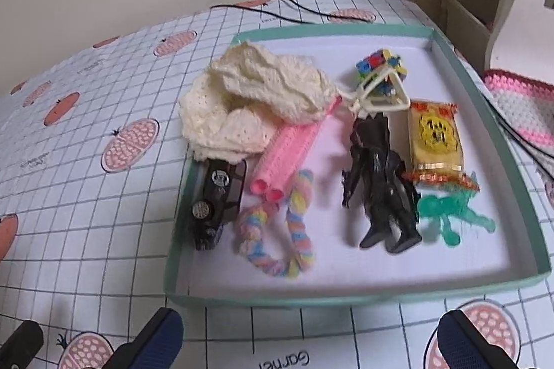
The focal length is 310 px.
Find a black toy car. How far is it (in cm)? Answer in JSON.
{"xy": [217, 207], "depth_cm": 17.9}
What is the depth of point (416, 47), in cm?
30.5
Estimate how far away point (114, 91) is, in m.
0.320
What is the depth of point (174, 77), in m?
0.315
